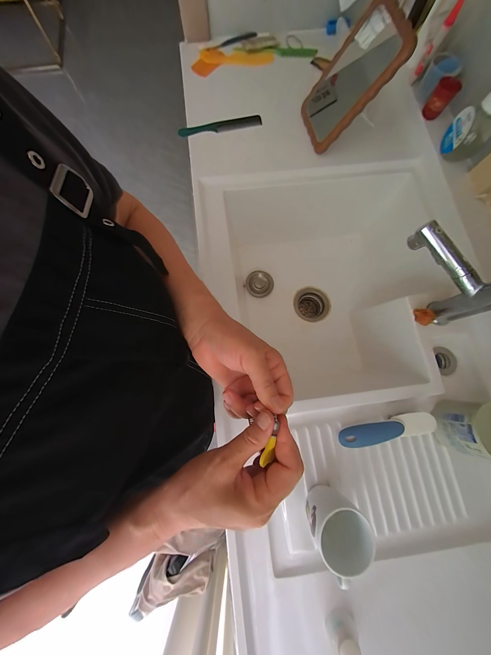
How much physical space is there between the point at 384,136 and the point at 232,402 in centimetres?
78.4

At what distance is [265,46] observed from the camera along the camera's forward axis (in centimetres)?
61.9

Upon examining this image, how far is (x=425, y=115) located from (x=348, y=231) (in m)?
0.286

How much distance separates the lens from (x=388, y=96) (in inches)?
23.55

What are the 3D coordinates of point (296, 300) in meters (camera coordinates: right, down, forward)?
(0.160, -0.084, 0.705)

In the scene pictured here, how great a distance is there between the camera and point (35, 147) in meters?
0.144

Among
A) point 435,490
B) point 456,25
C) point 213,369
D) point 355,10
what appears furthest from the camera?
point 355,10

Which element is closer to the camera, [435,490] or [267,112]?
[435,490]

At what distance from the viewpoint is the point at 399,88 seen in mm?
588

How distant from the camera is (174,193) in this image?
169.1 centimetres

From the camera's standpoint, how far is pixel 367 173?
553 mm

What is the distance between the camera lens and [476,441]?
14.38 inches

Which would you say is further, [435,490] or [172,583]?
[172,583]

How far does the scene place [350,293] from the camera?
29.07 inches

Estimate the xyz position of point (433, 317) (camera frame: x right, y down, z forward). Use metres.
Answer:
(0.370, -0.019, 0.441)

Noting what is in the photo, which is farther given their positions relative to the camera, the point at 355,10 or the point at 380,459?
the point at 355,10

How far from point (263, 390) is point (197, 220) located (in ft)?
1.536

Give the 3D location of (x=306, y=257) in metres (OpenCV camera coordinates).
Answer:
(0.206, -0.234, 0.755)

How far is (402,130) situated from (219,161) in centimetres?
47.2

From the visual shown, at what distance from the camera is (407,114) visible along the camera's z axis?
56.4 cm

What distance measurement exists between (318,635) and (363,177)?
51.02 inches

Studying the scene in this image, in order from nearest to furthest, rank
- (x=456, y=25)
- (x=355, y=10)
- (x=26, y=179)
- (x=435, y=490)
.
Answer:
(x=26, y=179) → (x=435, y=490) → (x=456, y=25) → (x=355, y=10)

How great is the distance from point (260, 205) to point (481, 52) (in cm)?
55.0
